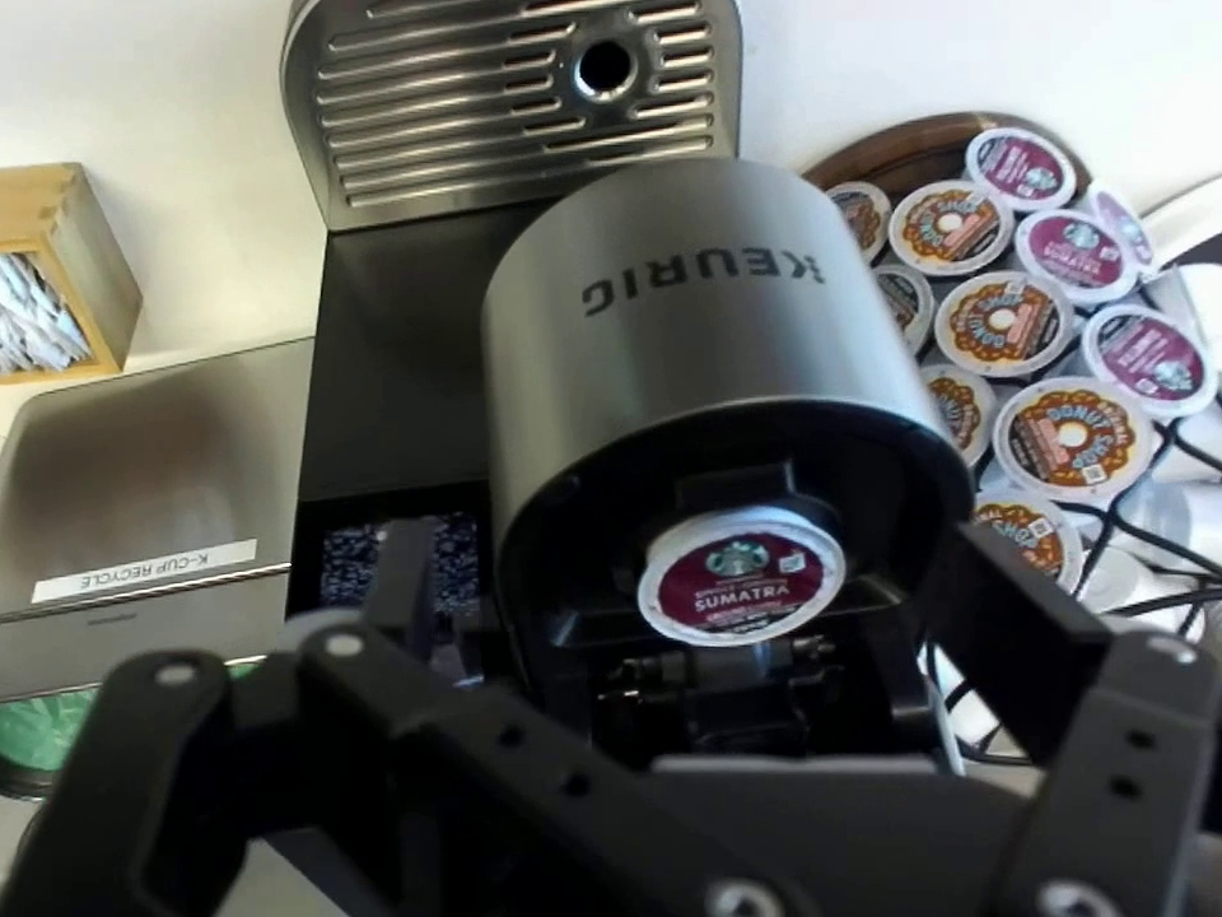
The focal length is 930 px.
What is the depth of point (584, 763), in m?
0.088
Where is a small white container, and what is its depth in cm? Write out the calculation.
Location: (746, 564)
Edges: (638, 592), (844, 561)
Apparent size = sqrt((844 - 638)**2 + (592 - 561)**2) = 208 px
True size ~ 5.0 cm
Distance = focal length * true size / apparent size = 930 * 5.0 / 208 = 22.4 cm
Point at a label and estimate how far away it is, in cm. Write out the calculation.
Location: (191, 562)
Edges: (32, 593), (255, 549)
Apparent size = sqrt((255 - 32)**2 + (593 - 549)**2) = 227 px
True size ~ 12.1 cm
Distance = focal length * true size / apparent size = 930 * 12.1 / 227 = 49.6 cm
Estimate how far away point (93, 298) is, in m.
0.465
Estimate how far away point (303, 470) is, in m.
0.359
